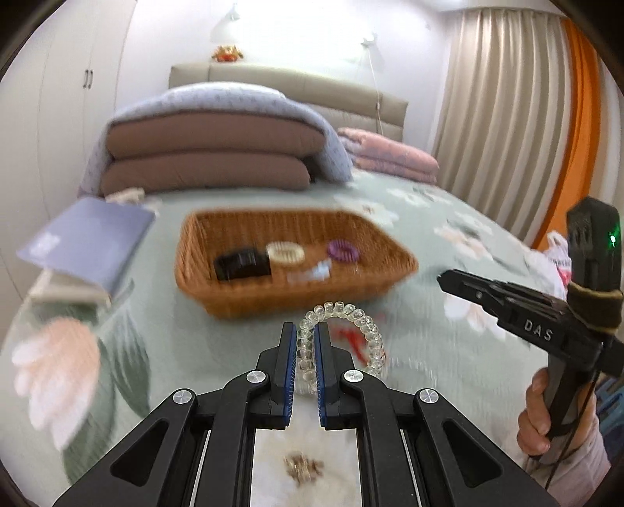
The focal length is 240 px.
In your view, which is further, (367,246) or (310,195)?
(310,195)

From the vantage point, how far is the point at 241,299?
0.660ft

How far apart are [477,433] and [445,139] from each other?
2463 millimetres

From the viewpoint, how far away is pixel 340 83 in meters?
1.398

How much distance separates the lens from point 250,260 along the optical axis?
24.9 centimetres

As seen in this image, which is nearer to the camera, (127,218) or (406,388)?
(406,388)

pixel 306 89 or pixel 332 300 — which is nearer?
pixel 332 300

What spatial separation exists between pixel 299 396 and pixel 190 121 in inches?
24.75

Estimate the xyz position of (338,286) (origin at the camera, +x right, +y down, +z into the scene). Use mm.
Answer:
(31, 19, 235)

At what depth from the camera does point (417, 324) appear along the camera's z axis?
0.948ft

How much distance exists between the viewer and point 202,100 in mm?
461

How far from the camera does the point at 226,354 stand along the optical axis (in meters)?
0.214

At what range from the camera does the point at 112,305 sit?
22.1 cm

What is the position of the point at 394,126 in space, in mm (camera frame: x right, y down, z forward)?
(742, -1185, 1689)

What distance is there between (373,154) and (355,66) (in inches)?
41.40

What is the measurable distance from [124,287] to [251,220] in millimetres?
210

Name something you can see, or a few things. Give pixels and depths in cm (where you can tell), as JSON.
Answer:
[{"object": "wicker basket", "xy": [234, 300], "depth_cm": 21.4}, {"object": "clear spiral hair tie", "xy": [367, 328]}, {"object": "blue booklet", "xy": [90, 242]}]

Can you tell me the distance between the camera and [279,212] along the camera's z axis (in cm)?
36.4
